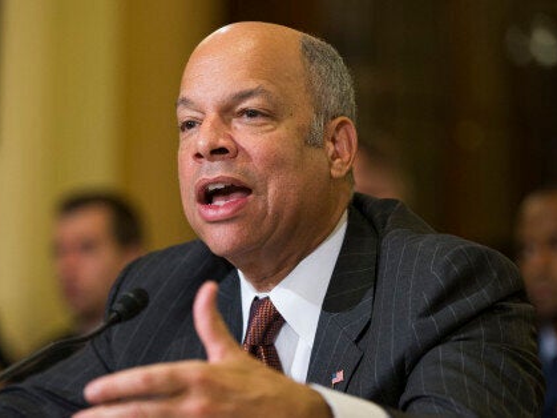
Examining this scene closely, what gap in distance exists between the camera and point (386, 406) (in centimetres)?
161

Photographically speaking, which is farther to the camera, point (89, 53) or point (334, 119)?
point (89, 53)

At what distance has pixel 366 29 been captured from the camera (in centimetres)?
597

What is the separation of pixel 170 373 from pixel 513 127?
5321 millimetres

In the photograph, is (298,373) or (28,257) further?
(28,257)

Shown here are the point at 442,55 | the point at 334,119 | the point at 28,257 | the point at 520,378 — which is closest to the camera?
the point at 520,378

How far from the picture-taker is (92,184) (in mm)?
5224

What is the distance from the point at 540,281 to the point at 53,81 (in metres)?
2.30

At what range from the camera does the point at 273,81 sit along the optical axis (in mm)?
1969

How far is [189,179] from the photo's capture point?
2013mm

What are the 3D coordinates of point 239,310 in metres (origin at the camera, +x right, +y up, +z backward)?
(-0.07, -0.18, -2.15)

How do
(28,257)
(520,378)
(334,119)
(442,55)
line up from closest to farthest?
(520,378), (334,119), (28,257), (442,55)

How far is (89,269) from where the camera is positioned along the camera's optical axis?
4314mm

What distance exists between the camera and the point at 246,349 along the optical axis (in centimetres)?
202

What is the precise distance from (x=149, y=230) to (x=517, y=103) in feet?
7.29

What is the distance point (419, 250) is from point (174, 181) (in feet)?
12.0

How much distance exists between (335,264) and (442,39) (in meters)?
4.31

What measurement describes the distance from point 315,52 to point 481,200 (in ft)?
14.5

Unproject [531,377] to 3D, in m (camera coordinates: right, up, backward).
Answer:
(0.36, -0.24, -1.76)

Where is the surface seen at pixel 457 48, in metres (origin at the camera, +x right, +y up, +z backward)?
(0.91, 0.81, -6.19)

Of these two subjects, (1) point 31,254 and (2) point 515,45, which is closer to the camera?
(1) point 31,254

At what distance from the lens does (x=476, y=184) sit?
6.30 metres

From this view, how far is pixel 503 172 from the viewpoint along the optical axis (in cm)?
641
